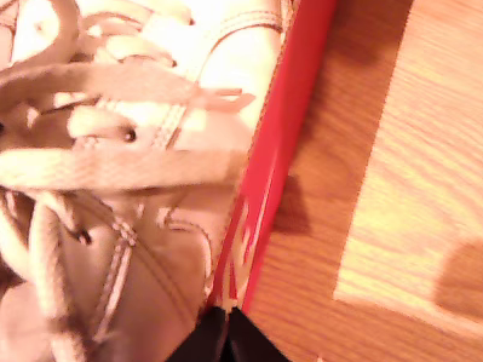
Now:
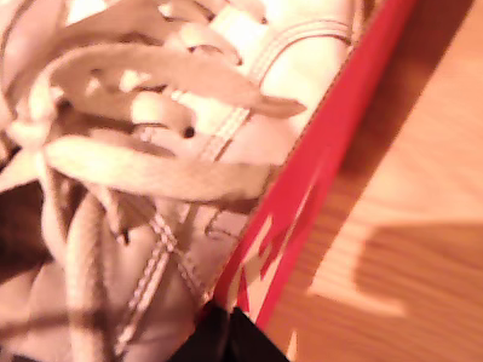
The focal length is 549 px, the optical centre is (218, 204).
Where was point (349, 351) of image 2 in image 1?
hidden
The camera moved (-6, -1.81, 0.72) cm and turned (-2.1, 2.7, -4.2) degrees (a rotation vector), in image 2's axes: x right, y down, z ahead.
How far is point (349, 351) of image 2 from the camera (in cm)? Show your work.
In image 1: hidden, so can't triangulate
Depth by eye ≈ 19.6 cm
